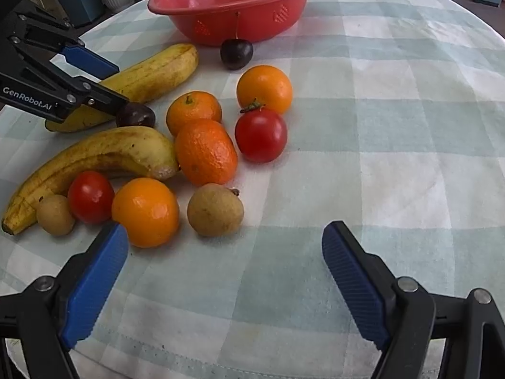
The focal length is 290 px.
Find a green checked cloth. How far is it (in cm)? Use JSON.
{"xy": [425, 135], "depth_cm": 16.0}
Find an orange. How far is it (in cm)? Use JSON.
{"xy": [146, 208], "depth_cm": 13.8}
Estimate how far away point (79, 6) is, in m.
2.139
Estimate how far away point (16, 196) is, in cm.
16.7
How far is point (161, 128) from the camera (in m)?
0.224
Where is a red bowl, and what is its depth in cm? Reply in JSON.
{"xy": [247, 1], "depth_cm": 21.9}
